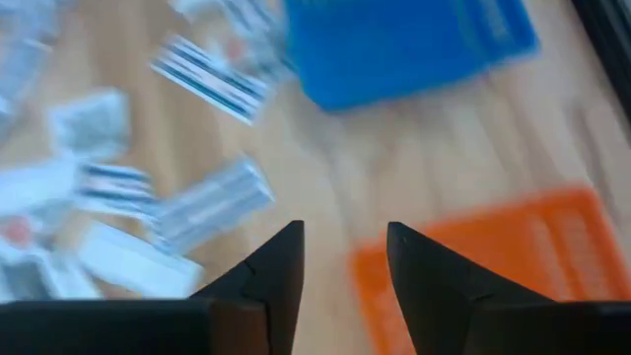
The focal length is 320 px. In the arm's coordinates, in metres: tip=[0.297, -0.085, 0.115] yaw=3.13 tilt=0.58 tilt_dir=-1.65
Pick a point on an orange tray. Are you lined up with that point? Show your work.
Orange tray: pixel (513, 266)
Where the gripper would land: (324, 242)
Offset right in the image ≈ 0.142 m
Offset up in the image ≈ -0.017 m
Image right, in the arm's axes = (cos(yaw), sin(yaw)) = (cos(3.13), sin(3.13)) = (-1.000, 0.012)
Image up, in the arm's axes = (-sin(yaw), cos(yaw)) = (-0.012, -1.000)
Move = offset right · image right + offset up · image up = 0.142 · (-1.000, 0.012) + (-0.017) · (-0.012, -1.000) = (-0.142, 0.019) m
Goal = tip + move = (0.297, -0.085) + (-0.142, 0.019) = (0.155, -0.066) m
Distance to move = √((-0.142)² + 0.019²) = 0.143 m
Lined up (within 0.02 m)? 0.143 ≥ 0.02, so no
